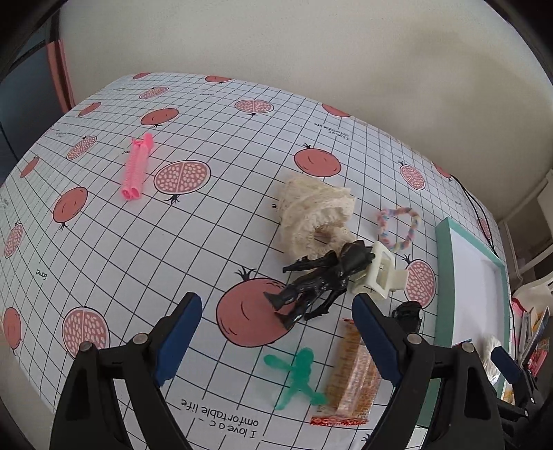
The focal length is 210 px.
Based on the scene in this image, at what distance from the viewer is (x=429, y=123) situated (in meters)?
0.353

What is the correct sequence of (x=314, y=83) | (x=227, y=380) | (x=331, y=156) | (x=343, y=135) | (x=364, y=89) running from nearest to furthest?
(x=227, y=380)
(x=331, y=156)
(x=343, y=135)
(x=364, y=89)
(x=314, y=83)

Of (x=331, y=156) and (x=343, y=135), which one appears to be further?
(x=343, y=135)

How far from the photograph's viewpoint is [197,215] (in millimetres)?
211

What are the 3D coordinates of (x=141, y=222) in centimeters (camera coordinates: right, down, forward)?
(-14.4, -1.7, 19.5)

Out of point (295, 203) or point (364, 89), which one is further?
point (364, 89)

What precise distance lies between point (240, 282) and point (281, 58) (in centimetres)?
50.1

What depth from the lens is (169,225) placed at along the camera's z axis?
20.0 centimetres

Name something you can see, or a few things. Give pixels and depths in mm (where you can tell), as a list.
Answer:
- cream lace scrunchie (311, 215)
- orange snack packet (356, 374): 137 mm
- pink hair roller (135, 168): 201 mm

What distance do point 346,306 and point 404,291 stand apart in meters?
0.082

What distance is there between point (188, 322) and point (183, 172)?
20.2 cm

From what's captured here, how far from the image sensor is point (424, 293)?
8.32 inches

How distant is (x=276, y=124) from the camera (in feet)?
1.038

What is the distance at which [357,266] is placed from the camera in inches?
6.73

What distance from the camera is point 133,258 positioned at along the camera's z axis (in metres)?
0.176

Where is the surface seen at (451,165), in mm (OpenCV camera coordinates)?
(471, -193, 398)

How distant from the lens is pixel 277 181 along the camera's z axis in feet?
0.824

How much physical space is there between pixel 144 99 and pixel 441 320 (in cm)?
65.1
